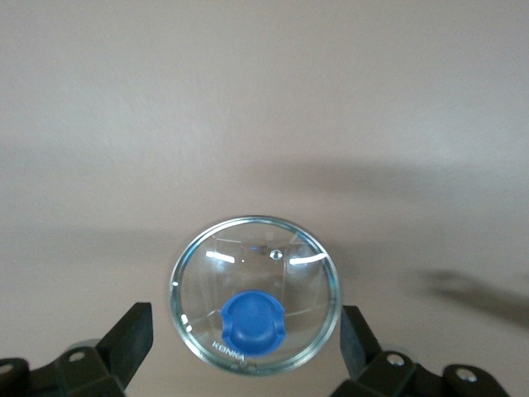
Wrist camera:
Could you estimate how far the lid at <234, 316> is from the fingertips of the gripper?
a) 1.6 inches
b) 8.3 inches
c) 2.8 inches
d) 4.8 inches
d) 4.8 inches

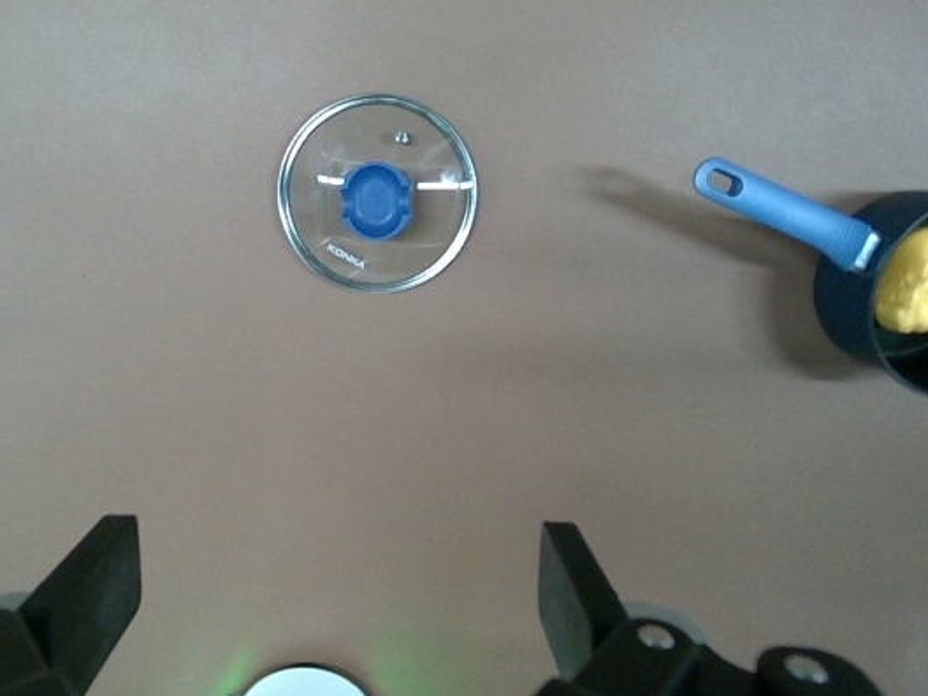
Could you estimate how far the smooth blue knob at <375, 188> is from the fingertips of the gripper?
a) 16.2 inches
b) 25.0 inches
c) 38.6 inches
a) 16.2 inches

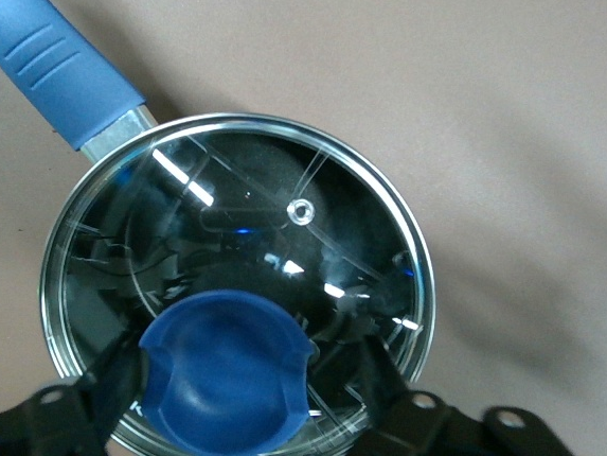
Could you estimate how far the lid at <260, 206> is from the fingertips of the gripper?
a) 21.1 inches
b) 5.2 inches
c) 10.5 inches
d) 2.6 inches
d) 2.6 inches

